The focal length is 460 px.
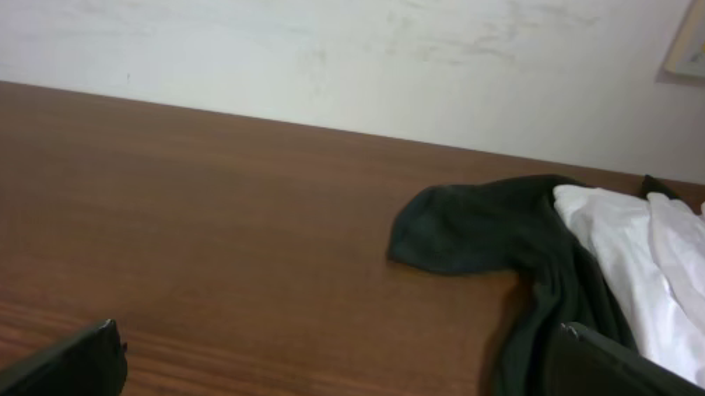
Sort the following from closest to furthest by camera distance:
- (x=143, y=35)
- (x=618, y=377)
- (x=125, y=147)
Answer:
(x=618, y=377) < (x=125, y=147) < (x=143, y=35)

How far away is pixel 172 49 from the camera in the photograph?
592 mm

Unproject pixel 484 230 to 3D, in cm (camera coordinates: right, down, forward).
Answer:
(12.8, 3.1, 44.8)

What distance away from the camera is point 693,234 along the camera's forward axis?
0.47 meters

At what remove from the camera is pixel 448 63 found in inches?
22.99

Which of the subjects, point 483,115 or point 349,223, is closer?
point 349,223

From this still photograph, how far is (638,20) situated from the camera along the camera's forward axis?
0.55m

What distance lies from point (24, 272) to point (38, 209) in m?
0.09

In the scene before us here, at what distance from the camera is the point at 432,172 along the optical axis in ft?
1.84

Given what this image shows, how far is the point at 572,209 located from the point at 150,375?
0.43 meters

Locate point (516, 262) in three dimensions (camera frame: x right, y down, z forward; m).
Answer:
(0.146, 0.057, 0.411)

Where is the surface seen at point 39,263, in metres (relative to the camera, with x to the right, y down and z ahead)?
(-0.242, 0.051, 0.343)

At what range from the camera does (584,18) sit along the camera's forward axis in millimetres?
547

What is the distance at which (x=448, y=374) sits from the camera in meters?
0.31

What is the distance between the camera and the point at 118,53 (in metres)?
0.60

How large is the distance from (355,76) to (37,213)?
39.4 cm

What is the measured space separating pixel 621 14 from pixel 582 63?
67mm

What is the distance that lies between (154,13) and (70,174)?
0.25 m

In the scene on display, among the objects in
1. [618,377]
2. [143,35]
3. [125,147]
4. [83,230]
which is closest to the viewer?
[618,377]

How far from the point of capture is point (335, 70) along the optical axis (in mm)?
597

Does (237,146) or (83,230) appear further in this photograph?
(237,146)

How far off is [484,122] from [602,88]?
0.497ft

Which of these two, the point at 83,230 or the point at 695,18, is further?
the point at 695,18
